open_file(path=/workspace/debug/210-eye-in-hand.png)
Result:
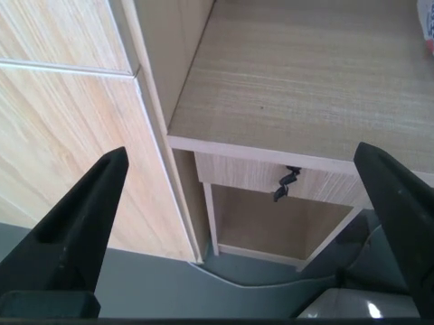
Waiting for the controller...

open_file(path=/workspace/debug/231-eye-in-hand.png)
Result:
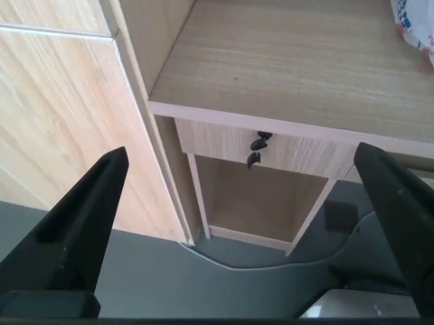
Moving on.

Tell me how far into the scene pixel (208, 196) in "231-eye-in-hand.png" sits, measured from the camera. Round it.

32in

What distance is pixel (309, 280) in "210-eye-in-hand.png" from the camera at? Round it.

36in

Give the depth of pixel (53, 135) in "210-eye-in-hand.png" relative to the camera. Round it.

15in

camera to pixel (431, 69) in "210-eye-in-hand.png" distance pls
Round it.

17in

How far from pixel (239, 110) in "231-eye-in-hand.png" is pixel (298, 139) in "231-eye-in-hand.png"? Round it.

4in

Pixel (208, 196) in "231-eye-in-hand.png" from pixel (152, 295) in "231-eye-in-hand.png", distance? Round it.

15in

